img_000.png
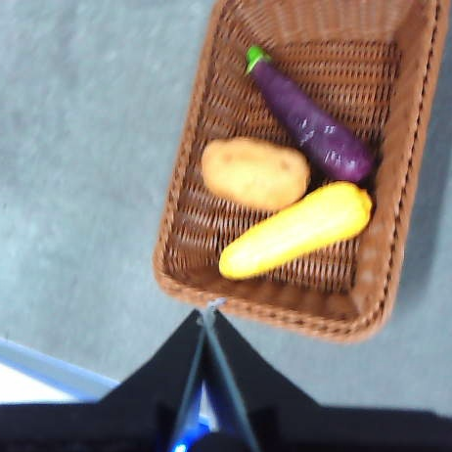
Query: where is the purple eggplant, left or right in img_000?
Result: Right
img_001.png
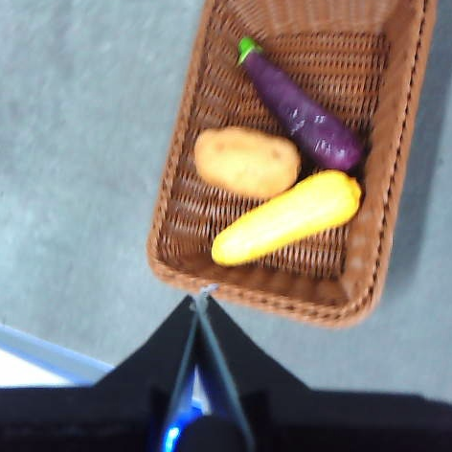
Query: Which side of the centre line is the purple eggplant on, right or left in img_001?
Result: Right
